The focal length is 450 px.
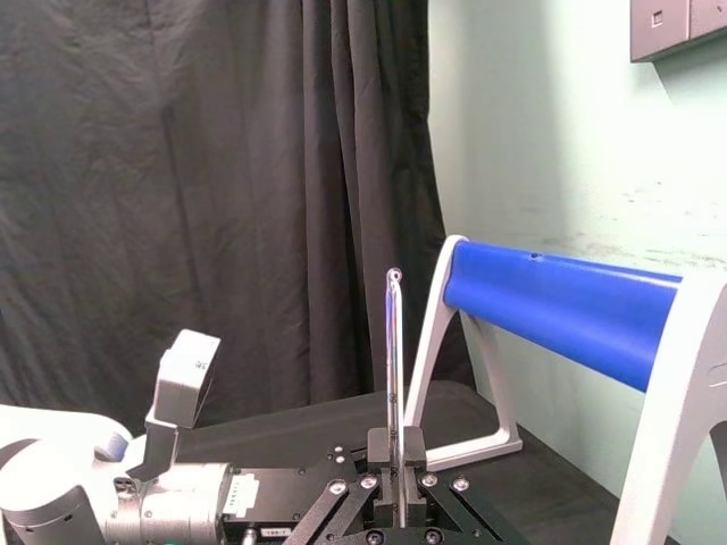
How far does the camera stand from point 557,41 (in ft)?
2.645

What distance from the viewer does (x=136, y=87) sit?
110.3 centimetres

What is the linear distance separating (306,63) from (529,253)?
2.655ft

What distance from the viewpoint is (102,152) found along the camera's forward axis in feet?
3.728

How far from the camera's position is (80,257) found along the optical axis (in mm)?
1189

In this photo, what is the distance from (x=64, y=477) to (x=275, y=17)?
1.058 metres

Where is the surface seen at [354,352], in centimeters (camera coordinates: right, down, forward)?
(-3.0, 16.9, 103.9)

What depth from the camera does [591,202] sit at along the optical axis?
2.590 feet

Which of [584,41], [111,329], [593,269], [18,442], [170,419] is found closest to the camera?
[170,419]

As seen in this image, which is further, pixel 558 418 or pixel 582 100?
pixel 558 418

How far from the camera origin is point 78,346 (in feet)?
4.052

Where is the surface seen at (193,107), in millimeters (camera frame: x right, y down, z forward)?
(-433, -428, 1103)

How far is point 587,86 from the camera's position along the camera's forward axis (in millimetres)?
757

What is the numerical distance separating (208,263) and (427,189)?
59.7cm

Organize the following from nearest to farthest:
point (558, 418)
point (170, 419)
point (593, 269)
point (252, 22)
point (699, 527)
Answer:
point (170, 419), point (593, 269), point (699, 527), point (558, 418), point (252, 22)

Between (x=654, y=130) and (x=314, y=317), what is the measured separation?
73.0 centimetres

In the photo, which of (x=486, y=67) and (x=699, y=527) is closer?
(x=699, y=527)

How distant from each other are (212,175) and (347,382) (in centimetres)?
61.4

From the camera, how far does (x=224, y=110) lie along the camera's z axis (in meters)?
1.100

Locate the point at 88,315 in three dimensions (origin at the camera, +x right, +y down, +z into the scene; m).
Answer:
(-0.768, 0.097, 1.217)

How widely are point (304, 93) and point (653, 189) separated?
0.707m

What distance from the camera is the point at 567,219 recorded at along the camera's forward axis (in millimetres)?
851

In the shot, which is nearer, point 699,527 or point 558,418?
point 699,527
